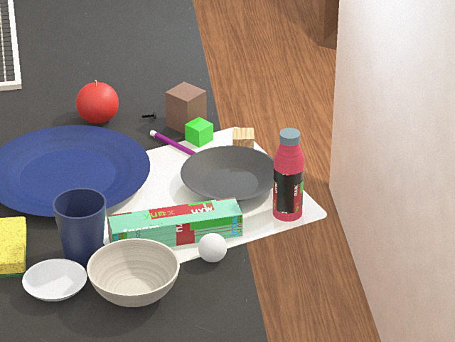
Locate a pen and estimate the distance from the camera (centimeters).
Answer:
[172, 142], 198.4 centimeters

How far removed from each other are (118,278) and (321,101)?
174.9 cm

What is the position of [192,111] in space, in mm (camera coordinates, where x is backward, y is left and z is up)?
(-2003, 59, 99)

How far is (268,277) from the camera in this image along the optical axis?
2.70 m

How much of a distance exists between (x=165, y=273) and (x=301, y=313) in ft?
3.16

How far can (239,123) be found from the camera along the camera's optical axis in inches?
128.12

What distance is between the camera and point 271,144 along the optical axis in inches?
124.66

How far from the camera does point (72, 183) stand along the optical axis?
1892mm

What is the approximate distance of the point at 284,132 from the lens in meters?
1.75

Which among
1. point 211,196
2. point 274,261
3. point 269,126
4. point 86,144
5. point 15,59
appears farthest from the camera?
point 269,126

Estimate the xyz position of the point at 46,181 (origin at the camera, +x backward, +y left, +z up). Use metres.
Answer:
(-1.897, 0.286, -0.016)

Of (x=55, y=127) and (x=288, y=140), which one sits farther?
(x=55, y=127)

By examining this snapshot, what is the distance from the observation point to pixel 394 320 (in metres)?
2.38

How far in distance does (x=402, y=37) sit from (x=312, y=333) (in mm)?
704

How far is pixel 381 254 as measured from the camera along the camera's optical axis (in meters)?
2.46

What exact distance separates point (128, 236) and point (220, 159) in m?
0.27

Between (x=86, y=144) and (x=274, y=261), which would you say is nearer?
(x=86, y=144)

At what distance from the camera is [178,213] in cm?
176.2

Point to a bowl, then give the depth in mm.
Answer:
[55,279], 1692 mm
